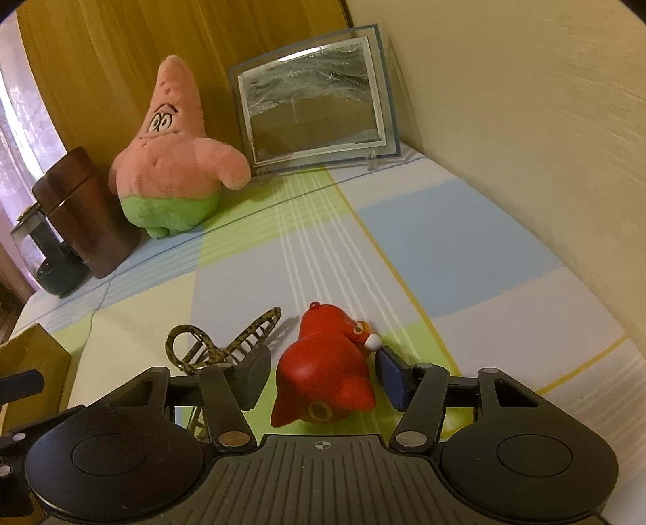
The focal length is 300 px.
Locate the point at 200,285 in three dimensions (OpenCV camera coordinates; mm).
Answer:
(-119, 6, 280)

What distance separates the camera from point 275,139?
37.7 centimetres

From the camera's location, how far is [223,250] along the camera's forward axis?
1.021 ft

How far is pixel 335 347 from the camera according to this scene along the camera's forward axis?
124mm

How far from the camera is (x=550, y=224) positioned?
176 mm

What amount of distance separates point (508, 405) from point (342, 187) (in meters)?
0.296

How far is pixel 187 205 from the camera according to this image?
337mm

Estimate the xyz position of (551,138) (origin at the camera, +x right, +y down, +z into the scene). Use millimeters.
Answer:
(152, -93, 140)

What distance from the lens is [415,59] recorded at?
253 mm

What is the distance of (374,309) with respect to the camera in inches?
7.81

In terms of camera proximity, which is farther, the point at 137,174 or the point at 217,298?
the point at 137,174

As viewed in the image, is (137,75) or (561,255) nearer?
(561,255)

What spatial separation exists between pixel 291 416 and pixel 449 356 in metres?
0.095

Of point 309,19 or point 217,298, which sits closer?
point 217,298

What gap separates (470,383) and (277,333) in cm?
14.7

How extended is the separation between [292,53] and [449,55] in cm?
20.7

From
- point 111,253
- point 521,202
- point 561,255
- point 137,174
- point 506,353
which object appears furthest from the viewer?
point 111,253

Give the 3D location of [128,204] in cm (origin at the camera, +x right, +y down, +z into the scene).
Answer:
(-25.5, -9.8, 33.1)

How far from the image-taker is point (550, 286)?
0.529ft

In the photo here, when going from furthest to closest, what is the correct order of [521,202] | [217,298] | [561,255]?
1. [217,298]
2. [521,202]
3. [561,255]

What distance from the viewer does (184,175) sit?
316 mm

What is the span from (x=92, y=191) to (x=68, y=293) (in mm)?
206

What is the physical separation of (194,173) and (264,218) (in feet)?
0.345
